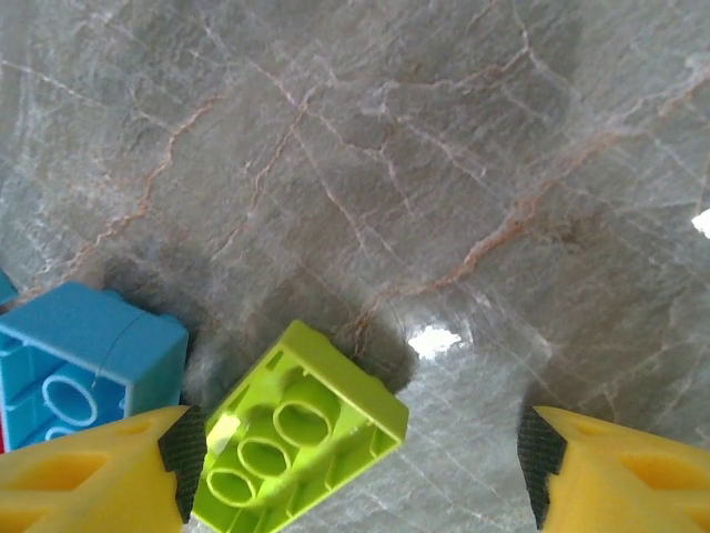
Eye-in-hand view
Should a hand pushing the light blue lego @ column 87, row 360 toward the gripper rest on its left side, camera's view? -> yes
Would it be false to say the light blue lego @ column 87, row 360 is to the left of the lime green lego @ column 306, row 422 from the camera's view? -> no
